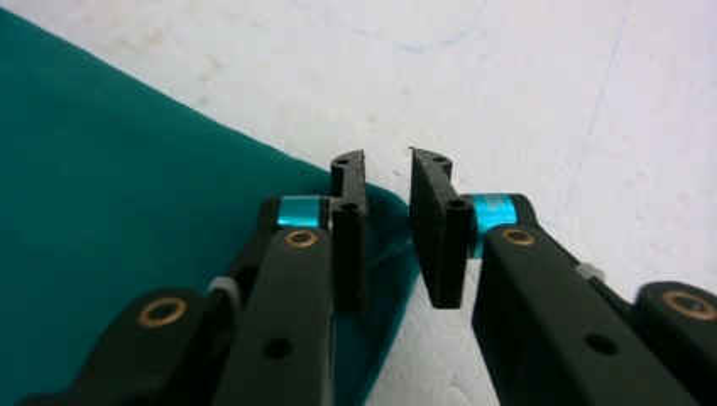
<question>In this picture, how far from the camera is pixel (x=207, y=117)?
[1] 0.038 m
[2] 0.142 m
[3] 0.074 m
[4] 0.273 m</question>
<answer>[2] 0.142 m</answer>
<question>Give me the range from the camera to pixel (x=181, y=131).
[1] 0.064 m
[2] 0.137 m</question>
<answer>[2] 0.137 m</answer>
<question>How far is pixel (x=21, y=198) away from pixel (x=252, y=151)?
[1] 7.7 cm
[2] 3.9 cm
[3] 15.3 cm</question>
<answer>[1] 7.7 cm</answer>
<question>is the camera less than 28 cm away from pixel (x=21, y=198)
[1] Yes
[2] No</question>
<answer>[1] Yes</answer>
